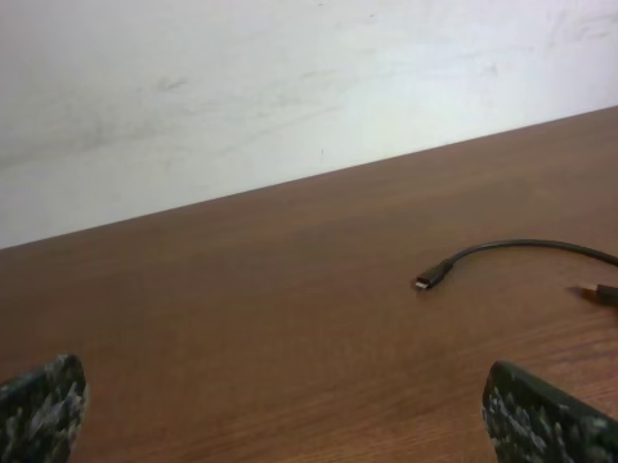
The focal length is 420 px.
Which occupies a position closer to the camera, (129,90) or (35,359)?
(35,359)

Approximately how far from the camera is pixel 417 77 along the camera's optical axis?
0.598 metres

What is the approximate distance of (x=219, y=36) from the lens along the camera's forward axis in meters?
0.522

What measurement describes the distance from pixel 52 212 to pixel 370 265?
46.5 centimetres

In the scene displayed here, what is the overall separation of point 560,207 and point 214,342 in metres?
0.371

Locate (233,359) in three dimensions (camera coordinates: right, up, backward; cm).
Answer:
(-6.0, -10.1, -32.8)

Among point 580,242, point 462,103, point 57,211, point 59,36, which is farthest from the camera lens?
point 462,103

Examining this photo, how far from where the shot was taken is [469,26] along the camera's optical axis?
57.7 centimetres

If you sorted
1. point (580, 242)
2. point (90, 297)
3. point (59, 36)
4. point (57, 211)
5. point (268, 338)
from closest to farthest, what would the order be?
point (268, 338), point (580, 242), point (90, 297), point (59, 36), point (57, 211)

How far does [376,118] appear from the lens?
24.22 inches

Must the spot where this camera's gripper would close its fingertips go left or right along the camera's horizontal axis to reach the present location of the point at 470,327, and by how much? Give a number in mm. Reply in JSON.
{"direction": "right", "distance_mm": 127}

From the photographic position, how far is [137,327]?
0.380m

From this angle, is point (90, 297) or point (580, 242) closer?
point (580, 242)

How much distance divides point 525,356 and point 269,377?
180mm

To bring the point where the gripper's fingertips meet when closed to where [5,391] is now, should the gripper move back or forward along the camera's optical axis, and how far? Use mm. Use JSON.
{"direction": "back", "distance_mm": 27}

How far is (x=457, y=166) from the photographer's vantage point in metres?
0.563

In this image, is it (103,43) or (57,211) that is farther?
(57,211)

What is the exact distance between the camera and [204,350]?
34.1 centimetres

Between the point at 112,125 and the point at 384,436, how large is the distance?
49.8cm

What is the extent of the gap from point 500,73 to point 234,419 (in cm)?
59.3

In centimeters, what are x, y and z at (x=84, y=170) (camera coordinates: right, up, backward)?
(-31.1, 8.5, -56.4)

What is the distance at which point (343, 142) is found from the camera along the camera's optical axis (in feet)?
2.042

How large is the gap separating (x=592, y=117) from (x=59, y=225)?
0.799 metres

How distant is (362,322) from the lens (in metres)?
0.341

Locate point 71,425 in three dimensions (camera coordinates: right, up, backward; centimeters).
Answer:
(-5.1, -4.2, -8.7)

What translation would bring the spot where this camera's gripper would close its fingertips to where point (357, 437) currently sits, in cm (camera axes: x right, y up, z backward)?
(3.4, -9.4, -16.3)

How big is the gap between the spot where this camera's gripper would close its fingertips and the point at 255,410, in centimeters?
21.2
